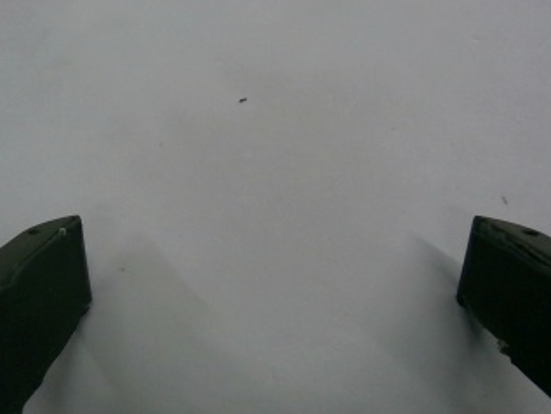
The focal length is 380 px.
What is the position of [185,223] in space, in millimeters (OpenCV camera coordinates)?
(-25, 5, 104)

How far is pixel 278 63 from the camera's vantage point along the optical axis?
13.3 centimetres

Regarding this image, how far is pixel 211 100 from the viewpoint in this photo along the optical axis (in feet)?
0.405

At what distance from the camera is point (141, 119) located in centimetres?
11.8

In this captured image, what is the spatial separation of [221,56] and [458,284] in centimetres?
10.3

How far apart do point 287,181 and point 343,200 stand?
0.055 ft

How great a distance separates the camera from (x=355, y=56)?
13.7cm

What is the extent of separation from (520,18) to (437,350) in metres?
0.132

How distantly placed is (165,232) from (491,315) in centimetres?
7.8

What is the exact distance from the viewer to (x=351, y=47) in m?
0.139

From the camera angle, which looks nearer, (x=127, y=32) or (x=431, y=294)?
(x=431, y=294)

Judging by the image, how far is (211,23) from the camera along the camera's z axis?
0.457ft

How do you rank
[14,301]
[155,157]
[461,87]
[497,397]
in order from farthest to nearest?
[461,87], [155,157], [497,397], [14,301]

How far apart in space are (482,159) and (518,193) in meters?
0.014

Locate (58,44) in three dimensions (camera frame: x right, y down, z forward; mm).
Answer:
(-79, -59, 130)

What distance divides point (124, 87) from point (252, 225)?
6.6 centimetres

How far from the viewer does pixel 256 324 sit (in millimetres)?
93

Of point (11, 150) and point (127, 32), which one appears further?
point (127, 32)

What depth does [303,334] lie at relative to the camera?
9.3 cm

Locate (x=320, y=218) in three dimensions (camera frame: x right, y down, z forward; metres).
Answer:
(0.012, 0.003, 0.108)

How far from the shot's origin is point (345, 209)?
109 mm

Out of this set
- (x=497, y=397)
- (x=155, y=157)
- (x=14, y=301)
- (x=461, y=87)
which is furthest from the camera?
(x=461, y=87)

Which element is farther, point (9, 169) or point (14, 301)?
point (9, 169)
